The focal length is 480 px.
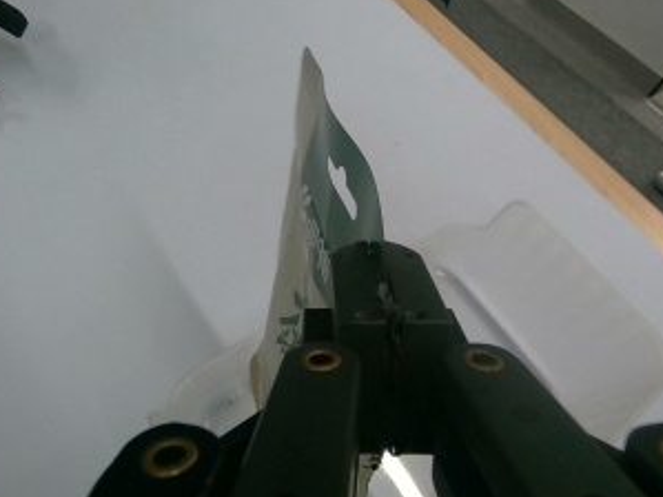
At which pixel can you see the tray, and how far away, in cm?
(551,311), 31.6 cm

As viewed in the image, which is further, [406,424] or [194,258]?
[194,258]

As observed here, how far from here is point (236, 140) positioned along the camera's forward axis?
40.9 centimetres

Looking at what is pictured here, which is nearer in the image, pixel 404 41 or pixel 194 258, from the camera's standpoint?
pixel 194 258

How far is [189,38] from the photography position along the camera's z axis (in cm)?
46.6

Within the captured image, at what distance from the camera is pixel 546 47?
1565 mm

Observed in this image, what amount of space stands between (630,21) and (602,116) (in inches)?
12.25

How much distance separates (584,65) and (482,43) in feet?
1.100

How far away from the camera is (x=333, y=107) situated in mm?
443

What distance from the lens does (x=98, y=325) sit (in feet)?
1.040

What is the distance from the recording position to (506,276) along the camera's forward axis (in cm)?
32.9

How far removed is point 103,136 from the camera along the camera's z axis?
15.55 inches

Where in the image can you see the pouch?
(320, 216)

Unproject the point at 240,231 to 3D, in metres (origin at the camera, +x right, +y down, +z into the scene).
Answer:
(-0.069, -0.012, 0.365)

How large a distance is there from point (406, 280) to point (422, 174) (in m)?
0.333

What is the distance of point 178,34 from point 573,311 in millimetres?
423

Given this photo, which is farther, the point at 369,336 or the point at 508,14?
the point at 508,14

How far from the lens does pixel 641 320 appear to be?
10.26 inches

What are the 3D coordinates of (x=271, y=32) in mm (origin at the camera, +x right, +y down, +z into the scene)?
(-60, -217, 486)
